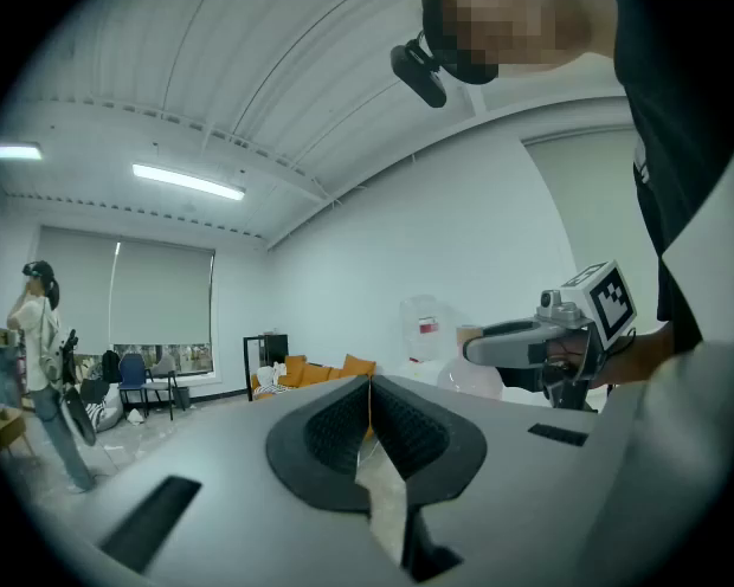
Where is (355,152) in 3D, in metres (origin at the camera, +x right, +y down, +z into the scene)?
(-0.131, -1.615, 1.698)

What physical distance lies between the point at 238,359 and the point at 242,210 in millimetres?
2746

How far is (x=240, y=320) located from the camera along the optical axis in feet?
10.172

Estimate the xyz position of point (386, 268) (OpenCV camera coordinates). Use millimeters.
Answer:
(201, -263, 1805)

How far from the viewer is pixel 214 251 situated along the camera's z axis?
9.292 ft

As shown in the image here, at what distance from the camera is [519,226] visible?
3.483ft

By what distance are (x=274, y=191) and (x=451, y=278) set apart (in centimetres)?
256.5

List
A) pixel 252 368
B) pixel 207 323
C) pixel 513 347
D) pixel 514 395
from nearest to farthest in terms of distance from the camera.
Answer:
1. pixel 513 347
2. pixel 514 395
3. pixel 252 368
4. pixel 207 323

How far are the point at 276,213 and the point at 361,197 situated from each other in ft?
5.351

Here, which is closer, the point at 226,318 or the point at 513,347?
the point at 513,347

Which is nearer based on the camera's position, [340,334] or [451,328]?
[451,328]

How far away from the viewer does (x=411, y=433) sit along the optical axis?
0.064 metres

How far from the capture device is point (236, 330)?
9.828ft

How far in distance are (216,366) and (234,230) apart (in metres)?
2.664

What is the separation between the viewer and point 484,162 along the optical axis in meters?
1.200

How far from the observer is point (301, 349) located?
2.681 meters

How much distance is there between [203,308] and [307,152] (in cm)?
326.1

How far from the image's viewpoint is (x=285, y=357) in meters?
2.733

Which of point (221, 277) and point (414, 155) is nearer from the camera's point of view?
point (414, 155)

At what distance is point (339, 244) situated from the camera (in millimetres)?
2286

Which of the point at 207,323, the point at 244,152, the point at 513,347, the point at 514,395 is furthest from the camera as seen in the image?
the point at 207,323

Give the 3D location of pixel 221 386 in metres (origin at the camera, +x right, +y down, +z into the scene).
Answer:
(-2.696, 1.748, 2.561)

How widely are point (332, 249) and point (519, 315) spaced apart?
7.222 feet
